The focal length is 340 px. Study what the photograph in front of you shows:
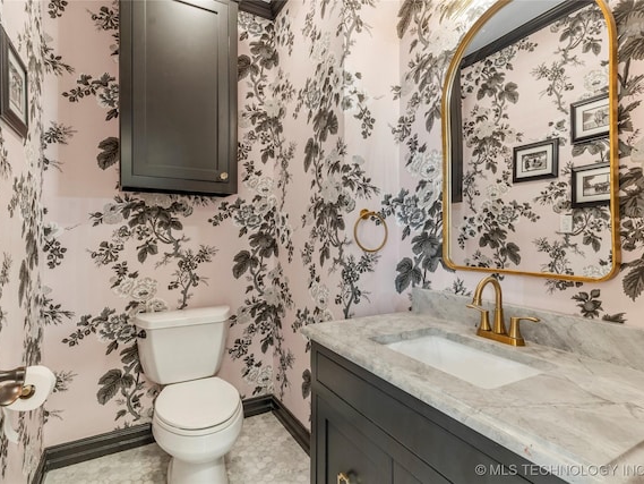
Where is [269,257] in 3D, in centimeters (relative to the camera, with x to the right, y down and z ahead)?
(-33, 10, 218)

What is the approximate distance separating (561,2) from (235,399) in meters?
1.87

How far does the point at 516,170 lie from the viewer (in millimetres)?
1129

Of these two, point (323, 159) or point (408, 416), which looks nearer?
point (408, 416)

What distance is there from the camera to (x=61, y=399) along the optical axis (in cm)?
171

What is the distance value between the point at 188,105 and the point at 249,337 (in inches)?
53.4

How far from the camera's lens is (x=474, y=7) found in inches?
49.4

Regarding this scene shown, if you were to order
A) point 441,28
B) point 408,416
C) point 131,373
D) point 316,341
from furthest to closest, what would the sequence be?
point 131,373 > point 441,28 > point 316,341 > point 408,416

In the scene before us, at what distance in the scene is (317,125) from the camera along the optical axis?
1667 mm

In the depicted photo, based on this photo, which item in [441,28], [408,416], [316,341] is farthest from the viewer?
[441,28]

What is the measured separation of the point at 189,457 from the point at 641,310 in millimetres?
1546

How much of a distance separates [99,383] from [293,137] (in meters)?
1.67

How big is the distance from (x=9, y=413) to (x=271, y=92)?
1944 millimetres

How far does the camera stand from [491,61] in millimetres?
1196

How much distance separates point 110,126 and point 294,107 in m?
0.97

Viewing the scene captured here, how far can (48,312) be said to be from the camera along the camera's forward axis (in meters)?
1.66

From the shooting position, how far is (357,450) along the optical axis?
957 millimetres

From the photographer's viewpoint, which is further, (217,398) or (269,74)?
(269,74)

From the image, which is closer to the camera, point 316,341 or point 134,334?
point 316,341

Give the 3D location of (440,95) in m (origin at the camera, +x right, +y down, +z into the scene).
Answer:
(0.47, -0.58, 1.36)

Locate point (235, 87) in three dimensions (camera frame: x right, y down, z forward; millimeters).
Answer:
(-453, -811, 1805)

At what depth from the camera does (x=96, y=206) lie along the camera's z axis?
176 centimetres

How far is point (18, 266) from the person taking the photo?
1.24 meters
